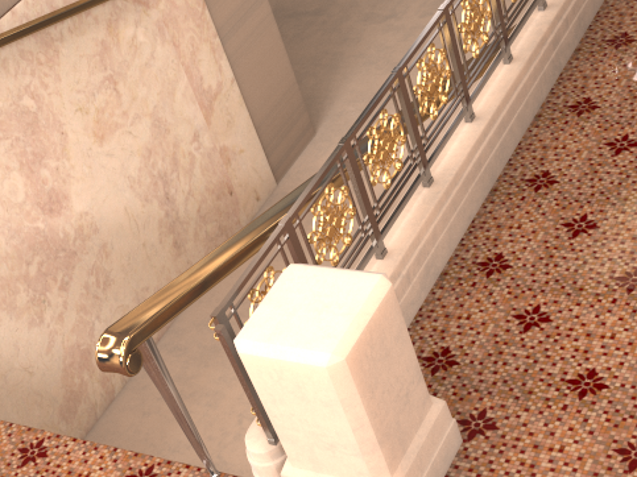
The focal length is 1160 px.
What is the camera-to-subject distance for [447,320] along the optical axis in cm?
444

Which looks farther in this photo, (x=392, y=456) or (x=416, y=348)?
(x=416, y=348)

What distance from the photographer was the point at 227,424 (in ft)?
28.7

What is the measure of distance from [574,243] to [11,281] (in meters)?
4.96

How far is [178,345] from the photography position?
380 inches

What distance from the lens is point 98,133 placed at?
900 cm

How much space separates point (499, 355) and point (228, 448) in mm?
4655

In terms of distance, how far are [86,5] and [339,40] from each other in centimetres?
485

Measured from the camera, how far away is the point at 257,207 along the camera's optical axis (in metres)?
10.8

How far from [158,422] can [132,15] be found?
3.16m

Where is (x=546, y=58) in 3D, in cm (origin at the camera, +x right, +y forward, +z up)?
(104, 540, 81)

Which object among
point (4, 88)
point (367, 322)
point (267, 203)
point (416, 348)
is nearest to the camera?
point (367, 322)

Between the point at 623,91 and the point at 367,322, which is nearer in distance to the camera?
the point at 367,322

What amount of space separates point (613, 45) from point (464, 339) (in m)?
2.00

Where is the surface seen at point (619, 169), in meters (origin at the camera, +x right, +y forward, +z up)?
(1.25, 4.85, 0.28)

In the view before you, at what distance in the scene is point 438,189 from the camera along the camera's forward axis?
4.68 m

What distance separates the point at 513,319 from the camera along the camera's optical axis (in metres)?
4.33

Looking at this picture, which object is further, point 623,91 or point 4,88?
point 4,88

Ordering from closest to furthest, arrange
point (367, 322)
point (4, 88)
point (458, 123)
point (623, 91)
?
point (367, 322) < point (458, 123) < point (623, 91) < point (4, 88)

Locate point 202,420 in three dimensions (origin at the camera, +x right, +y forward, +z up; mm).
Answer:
(-892, 8853, -1404)

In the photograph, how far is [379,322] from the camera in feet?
11.2

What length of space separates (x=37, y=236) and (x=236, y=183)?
2.43m

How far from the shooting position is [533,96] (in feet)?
17.4
